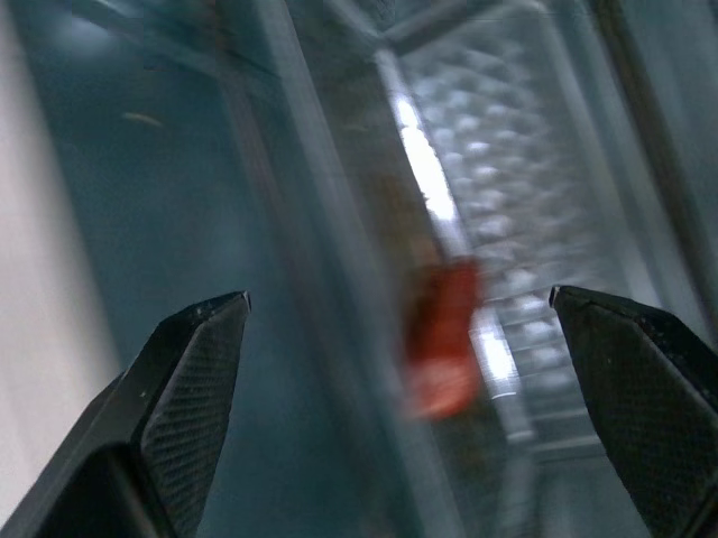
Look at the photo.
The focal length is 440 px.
**Question:** For my depth test, please say which of pixel <165, 467> and the tray seen at <495, 224> is the farther object.
**Answer:** Looks like the tray seen at <495, 224>.

**Question:** Give me the depth of pixel <149, 365>.
**Answer:** Roughly 0.066 metres.

**Question:** Please give distance of the tray seen at <495, 224> from pixel <656, 330>.
**Answer:** I get 0.275 metres.

**Question:** Need to know if pixel <540, 266> is further from the camera than pixel <656, 330>. Return a boolean.
**Answer:** true

**Question:** Where along the depth axis is pixel <478, 237>, counting from the camera?
**Answer:** Close to 0.338 metres.

**Question:** Quick one: depth of pixel <666, 355>?
**Answer:** Pixel <666, 355> sits about 0.066 metres away.

**Question:** How much distance separates the camera from pixel <517, 198>?
**Answer:** Maybe 0.330 metres.

